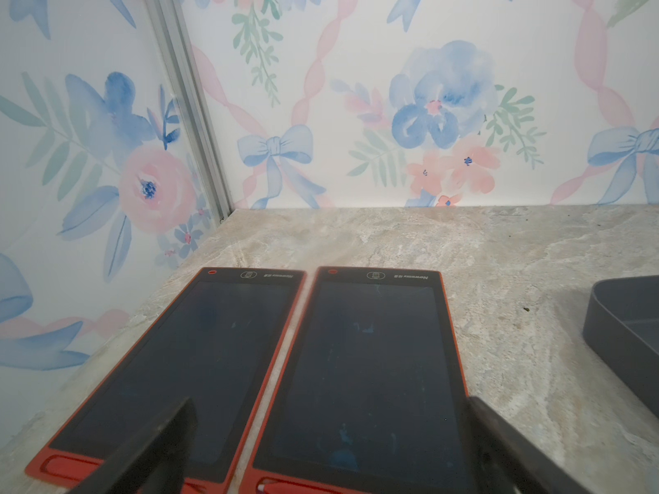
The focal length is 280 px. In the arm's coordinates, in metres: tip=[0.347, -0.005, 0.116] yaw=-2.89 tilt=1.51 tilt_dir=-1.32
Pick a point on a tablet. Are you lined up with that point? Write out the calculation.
Tablet: pixel (204, 355)
Where the gripper would land, going straight down: below the picture
Error right in the picture: about -0.124 m
Error up in the picture: about 0.117 m
Picture right, in the arm's axes = (cos(yaw), sin(yaw)) = (cos(-2.89), sin(-2.89)) = (-0.969, -0.249)
Picture up, in the arm's axes = (-sin(yaw), cos(yaw)) = (0.249, -0.969)
Move = error right * picture right + error up * picture up = -0.124 * (-0.969, -0.249) + 0.117 * (0.249, -0.969) = (0.149, -0.082) m
Target = tip + move = (0.347, -0.005) + (0.149, -0.082) = (0.496, -0.087) m
Distance to move = sqrt(0.149^2 + (-0.082)^2) = 0.170 m
Lined up (within 0.02 m)? 0.170 >= 0.02, so no
